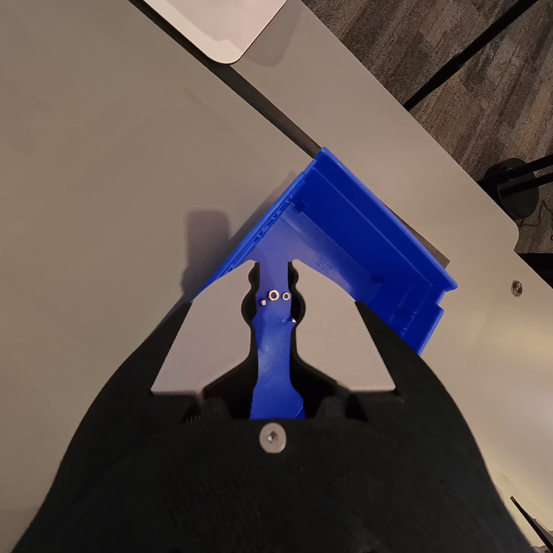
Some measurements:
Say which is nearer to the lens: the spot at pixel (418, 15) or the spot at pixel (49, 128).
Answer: spot at pixel (49, 128)
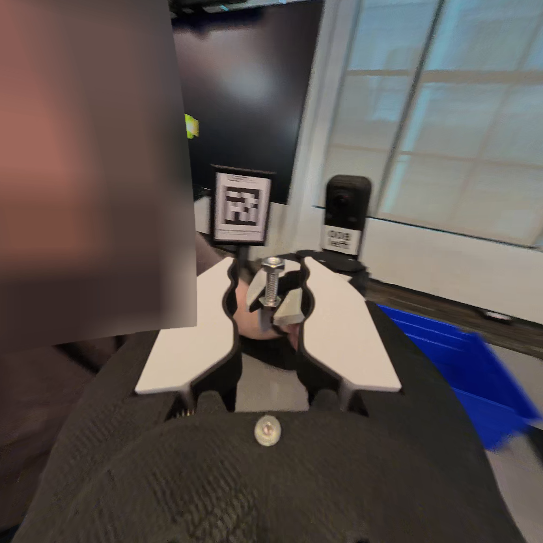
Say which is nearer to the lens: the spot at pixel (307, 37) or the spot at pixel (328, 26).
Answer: spot at pixel (307, 37)
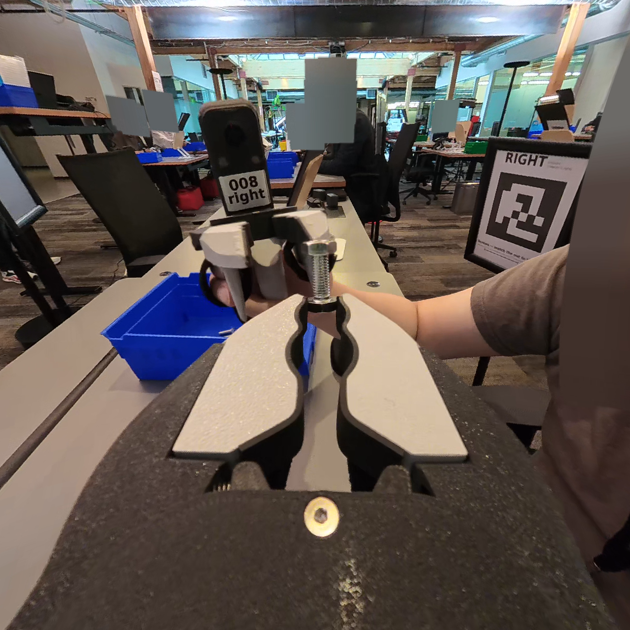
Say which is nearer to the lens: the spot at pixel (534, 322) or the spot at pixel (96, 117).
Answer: spot at pixel (534, 322)
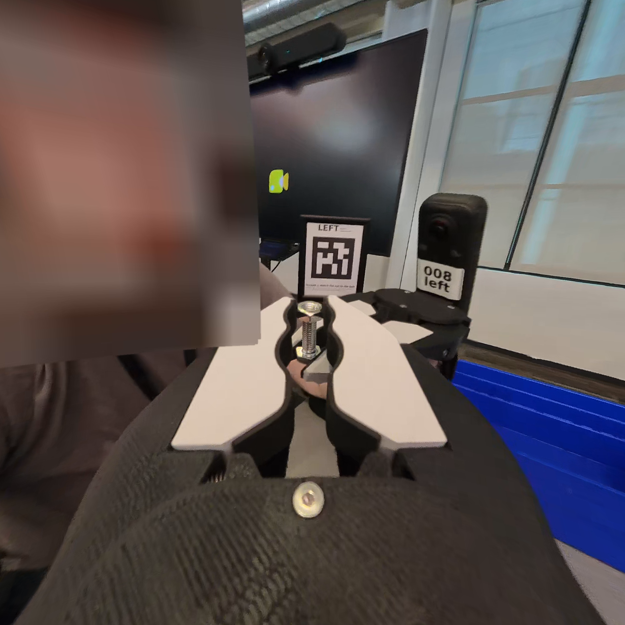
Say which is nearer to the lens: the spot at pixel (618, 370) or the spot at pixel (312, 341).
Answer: spot at pixel (312, 341)
